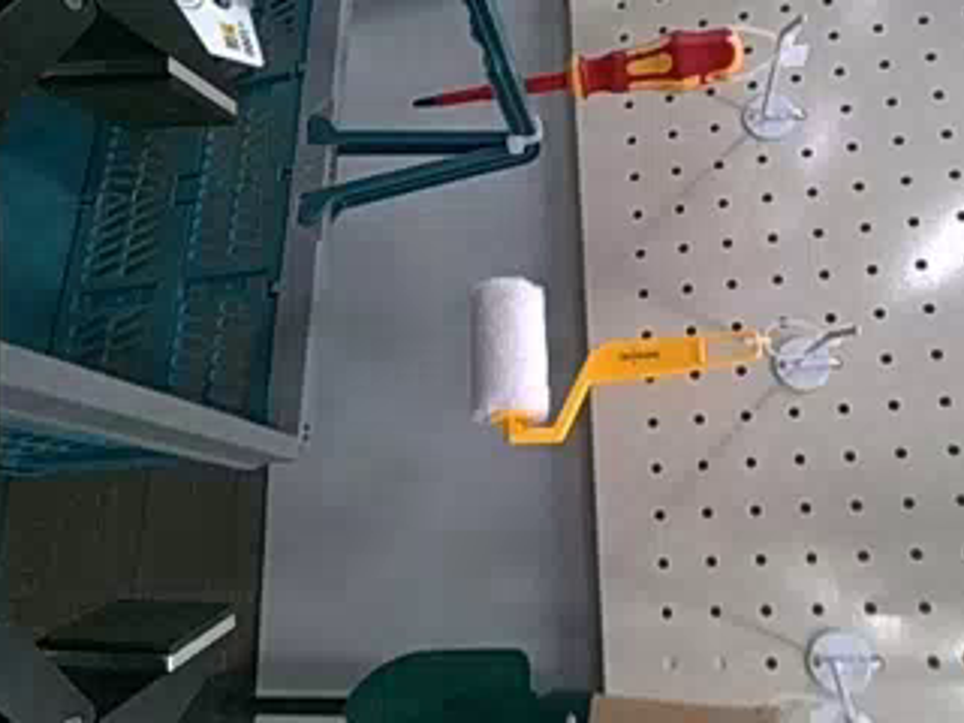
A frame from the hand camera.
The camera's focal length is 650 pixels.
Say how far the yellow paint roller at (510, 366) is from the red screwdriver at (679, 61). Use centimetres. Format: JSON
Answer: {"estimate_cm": 20.1}
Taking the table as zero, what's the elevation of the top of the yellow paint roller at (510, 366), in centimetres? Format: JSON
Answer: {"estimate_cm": 13.2}
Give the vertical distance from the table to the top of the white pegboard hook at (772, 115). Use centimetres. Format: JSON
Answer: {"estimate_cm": 9.5}
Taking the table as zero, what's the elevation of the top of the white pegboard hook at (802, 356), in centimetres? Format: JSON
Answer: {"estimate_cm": 4.5}
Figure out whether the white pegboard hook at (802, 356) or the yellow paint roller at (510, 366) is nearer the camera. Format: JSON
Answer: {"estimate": "yellow paint roller"}
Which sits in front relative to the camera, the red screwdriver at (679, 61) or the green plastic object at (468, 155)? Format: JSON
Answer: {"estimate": "green plastic object"}
